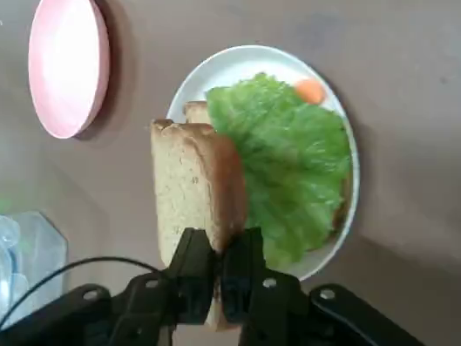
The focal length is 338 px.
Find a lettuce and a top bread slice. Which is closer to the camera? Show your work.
Lettuce: pixel (289, 158), depth ≈ 20.7 cm
Top bread slice: pixel (192, 199), depth ≈ 14.7 cm
Depths: 14.7 < 20.7
Answer: top bread slice
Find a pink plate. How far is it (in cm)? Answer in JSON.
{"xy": [65, 58], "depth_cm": 46.3}
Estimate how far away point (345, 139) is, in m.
0.200
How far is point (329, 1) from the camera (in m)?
0.231
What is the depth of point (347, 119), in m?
0.213
